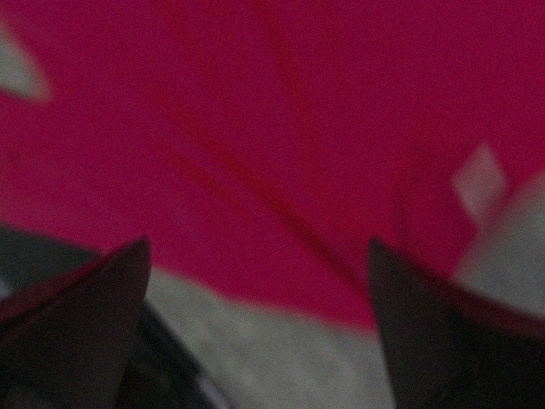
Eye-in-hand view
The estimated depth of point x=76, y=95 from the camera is 25 centimeters.
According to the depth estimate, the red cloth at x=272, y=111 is 22 centimeters from the camera.
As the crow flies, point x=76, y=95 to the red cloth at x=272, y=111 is 13 centimeters.
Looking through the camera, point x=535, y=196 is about 20 centimeters away.
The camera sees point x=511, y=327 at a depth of 7 centimeters.
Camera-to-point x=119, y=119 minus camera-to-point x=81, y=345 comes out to 15 centimeters.
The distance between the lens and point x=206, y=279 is 29 centimeters.
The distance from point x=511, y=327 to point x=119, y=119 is 24 centimeters.
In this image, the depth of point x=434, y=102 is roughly 19 centimeters.
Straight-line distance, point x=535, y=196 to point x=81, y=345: 22 centimeters.
